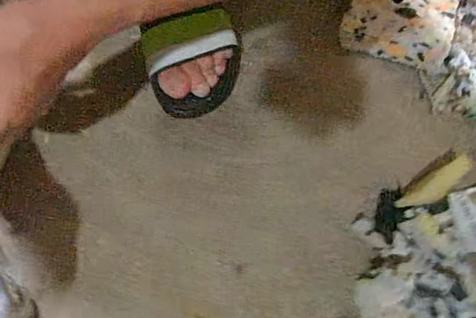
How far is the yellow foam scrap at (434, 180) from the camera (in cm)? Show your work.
Endpoints: (399, 207), (465, 153)
Physical size ≈ 7.8 cm
Size in pixels = √((465 − 399)² + (207 − 153)²) = 85 px
Focal length ≈ 390 px
Depth = focal length × physical size ÷ size in pixels = 390 × 7.8 ÷ 85 = 35.8 cm
